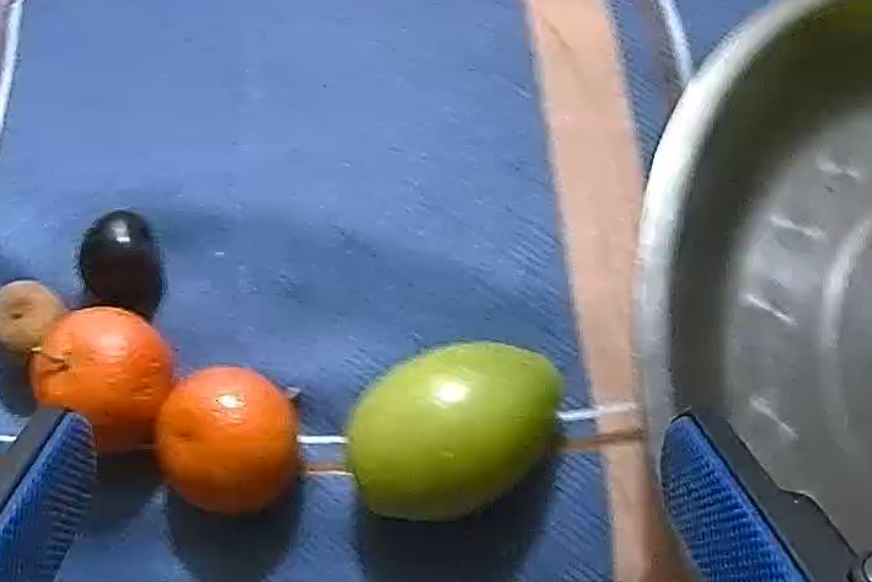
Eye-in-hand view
> To slide the orange at (229, 452) until it touches the green fruit at (454, 425), which way, right or left, must the orange at (229, 452) be pushed as seen in the image?
(A) right
(B) left
(A)
> If you removed whichever of the green fruit at (454, 425) or the orange at (229, 452) is further left in the image, which would remain?
(A) the orange
(B) the green fruit
(B)
> Placing a thin print of this photo face down on a lightbox and looking down through the paper, which side would the steel bowl at (871, 358) appear on: left or right?
(A) right
(B) left
(B)
